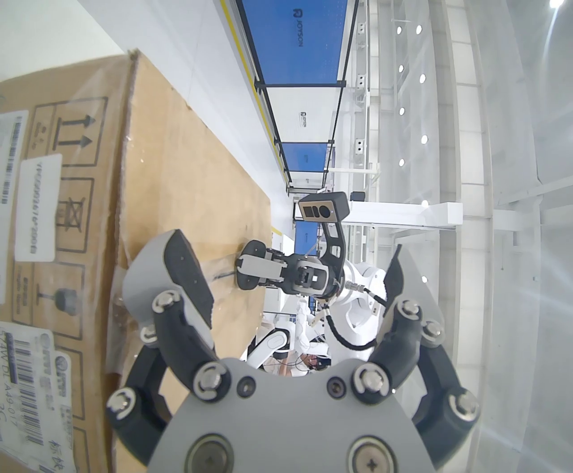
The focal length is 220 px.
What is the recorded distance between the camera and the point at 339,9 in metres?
1.77

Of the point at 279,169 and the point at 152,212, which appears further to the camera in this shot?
the point at 279,169

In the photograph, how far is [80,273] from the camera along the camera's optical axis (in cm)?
8.5

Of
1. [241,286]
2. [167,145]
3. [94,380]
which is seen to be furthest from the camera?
[241,286]

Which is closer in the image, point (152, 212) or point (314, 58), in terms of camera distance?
point (152, 212)

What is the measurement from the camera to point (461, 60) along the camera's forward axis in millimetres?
3990

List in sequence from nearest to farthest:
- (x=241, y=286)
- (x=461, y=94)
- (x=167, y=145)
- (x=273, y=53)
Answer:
(x=167, y=145)
(x=241, y=286)
(x=273, y=53)
(x=461, y=94)

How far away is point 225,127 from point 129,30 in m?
1.13

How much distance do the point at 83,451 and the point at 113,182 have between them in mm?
124

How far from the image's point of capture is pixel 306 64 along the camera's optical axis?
2403mm

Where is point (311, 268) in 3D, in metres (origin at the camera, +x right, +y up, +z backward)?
(0.024, -0.038, -0.260)

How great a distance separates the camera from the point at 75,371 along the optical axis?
8.6 centimetres

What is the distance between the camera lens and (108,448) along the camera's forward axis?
85mm

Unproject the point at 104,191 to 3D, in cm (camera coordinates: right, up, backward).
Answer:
(-7.8, 1.9, -8.6)

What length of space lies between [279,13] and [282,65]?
59.2 centimetres

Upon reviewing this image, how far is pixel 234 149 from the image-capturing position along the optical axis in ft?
7.38

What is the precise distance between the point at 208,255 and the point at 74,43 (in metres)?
0.25

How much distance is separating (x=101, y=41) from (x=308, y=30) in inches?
101.40

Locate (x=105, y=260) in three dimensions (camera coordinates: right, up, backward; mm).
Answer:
(-77, -10, -85)

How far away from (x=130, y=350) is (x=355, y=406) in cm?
9.7

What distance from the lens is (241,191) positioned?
23.0 centimetres

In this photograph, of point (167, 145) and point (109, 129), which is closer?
point (109, 129)

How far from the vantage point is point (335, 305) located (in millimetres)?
324
